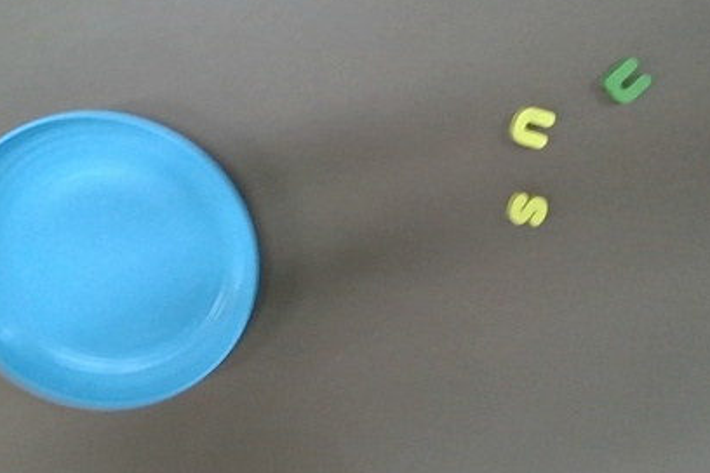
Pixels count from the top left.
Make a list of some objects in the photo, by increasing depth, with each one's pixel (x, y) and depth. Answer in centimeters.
1. yellow letter: [521, 124]; 42.9 cm
2. yellow letter: [522, 209]; 44.7 cm

